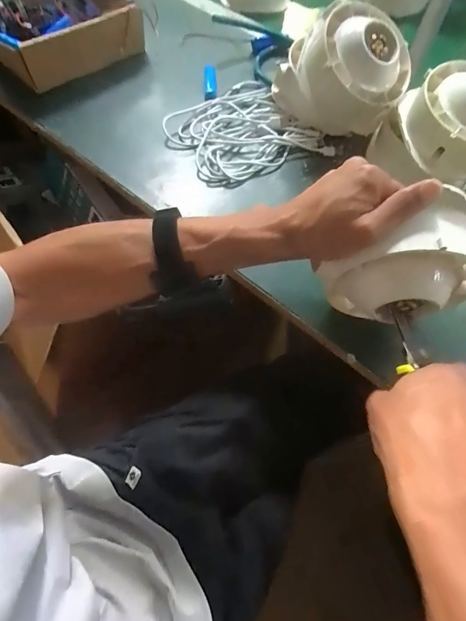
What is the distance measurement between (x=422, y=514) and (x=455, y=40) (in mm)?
979

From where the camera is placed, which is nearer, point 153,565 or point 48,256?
point 48,256

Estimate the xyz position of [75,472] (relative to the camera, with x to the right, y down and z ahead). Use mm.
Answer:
(-180, 184, 452)

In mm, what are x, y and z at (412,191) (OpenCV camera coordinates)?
(130, -87, 260)

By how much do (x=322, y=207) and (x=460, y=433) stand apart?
0.175m

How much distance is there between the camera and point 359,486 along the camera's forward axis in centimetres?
66.5

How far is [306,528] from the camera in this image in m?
0.662

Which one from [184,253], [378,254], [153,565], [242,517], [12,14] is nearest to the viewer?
[378,254]

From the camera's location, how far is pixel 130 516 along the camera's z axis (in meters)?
0.413

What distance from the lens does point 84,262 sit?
0.992 feet

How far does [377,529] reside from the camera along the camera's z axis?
2.031ft

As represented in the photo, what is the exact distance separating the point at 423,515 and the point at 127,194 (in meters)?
0.468

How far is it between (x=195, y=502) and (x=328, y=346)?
0.244 m

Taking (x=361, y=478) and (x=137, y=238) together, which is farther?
(x=361, y=478)

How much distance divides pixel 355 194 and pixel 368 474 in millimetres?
566

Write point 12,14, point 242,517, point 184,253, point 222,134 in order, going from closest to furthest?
point 184,253
point 242,517
point 222,134
point 12,14

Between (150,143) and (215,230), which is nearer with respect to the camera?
(215,230)

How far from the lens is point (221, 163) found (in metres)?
0.494

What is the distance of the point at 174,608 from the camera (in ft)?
1.258

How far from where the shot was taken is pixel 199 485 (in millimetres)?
457

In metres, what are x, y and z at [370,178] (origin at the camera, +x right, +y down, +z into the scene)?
(0.101, -0.098, 0.264)

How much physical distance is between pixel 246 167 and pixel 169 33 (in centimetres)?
37.5

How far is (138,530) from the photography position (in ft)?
1.365
